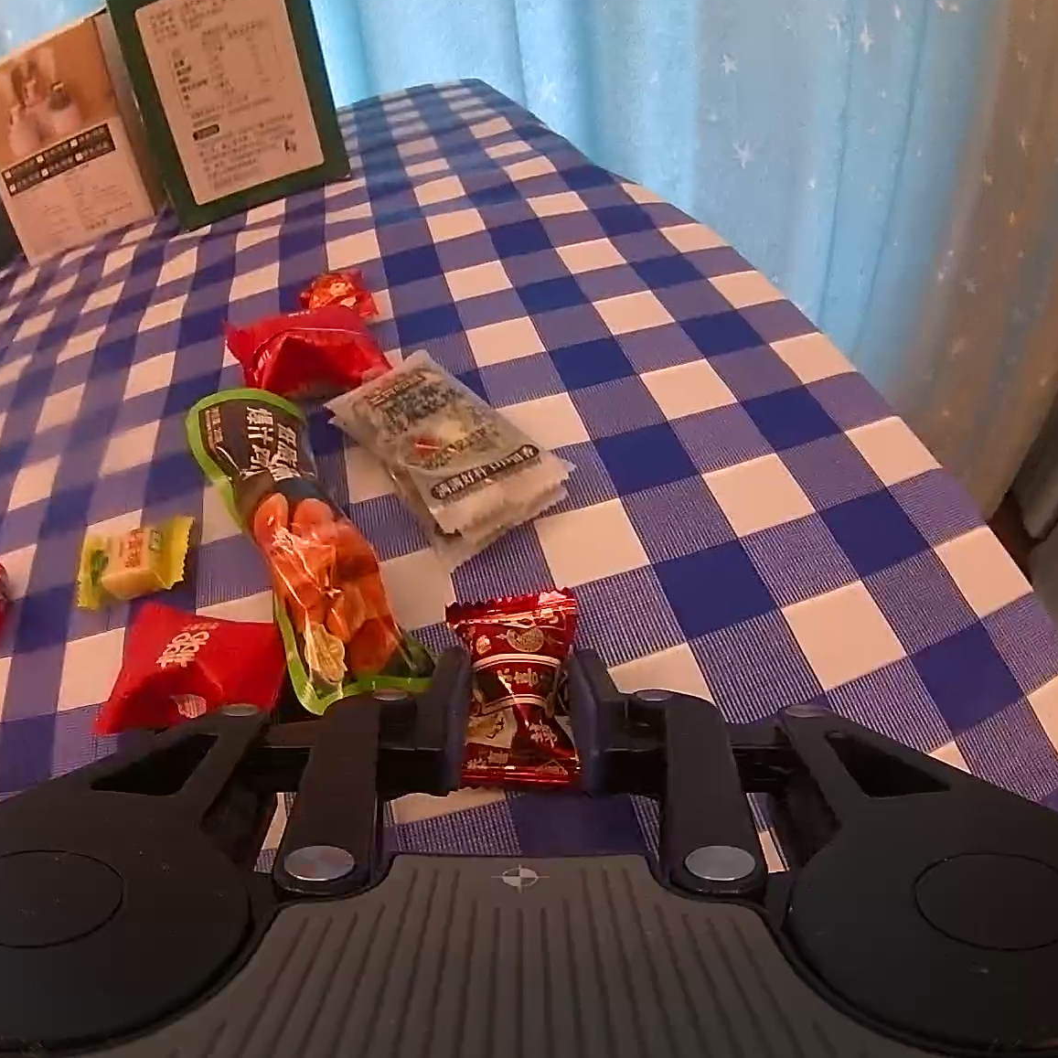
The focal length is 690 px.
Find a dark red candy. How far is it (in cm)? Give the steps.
Position in the image: (526, 675)
Endpoints: (512, 597), (514, 786)
Span in pixels = sqrt((514 - 512)^2 + (786 - 597)^2) = 189 px
Physical span ≈ 4.2 cm
Depth = focal length * physical span / span in pixels = 690 * 4.2 / 189 = 15.3 cm
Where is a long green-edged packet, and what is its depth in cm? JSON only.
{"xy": [302, 529], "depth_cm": 17.4}
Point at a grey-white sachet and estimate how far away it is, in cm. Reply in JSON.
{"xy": [457, 455], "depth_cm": 20.5}
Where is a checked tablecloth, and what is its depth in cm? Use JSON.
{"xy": [750, 455], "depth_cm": 21.9}
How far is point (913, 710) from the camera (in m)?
0.152
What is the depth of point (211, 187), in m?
0.397
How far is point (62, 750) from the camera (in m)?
0.169
